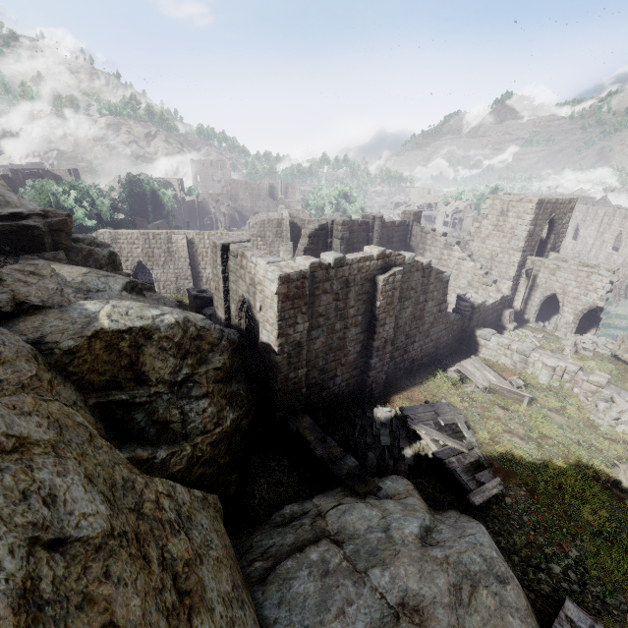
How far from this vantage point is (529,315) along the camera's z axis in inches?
1062

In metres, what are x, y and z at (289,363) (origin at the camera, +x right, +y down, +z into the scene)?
(-0.92, 1.83, 11.73)

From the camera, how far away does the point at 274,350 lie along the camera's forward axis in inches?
444

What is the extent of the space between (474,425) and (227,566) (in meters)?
12.2

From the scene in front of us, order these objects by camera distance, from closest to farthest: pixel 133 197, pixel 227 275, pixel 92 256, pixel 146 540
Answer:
pixel 146 540, pixel 227 275, pixel 92 256, pixel 133 197

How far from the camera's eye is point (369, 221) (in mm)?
25173

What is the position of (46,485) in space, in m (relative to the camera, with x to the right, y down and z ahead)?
(-3.12, 1.99, 3.67)

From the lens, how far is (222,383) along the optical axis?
9627mm

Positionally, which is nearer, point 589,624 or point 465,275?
point 589,624

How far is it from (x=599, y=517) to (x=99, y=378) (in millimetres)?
15191

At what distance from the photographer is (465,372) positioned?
682 inches

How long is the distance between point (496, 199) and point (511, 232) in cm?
318

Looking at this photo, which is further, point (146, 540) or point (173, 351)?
point (173, 351)

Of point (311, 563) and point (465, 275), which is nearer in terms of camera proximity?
point (311, 563)

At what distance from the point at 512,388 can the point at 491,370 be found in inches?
69.0

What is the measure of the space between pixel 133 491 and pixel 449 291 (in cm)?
2624

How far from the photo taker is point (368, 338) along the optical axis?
48.0ft

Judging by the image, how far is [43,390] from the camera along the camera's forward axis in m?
5.68

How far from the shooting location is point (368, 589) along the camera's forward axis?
687 centimetres

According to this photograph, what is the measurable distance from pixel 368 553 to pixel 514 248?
26.4 m

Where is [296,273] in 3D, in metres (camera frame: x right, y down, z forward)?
(-0.59, -1.34, 10.40)

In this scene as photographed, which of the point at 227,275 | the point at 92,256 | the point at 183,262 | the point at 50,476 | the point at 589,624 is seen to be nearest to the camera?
the point at 50,476

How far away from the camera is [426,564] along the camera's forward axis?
7.19m
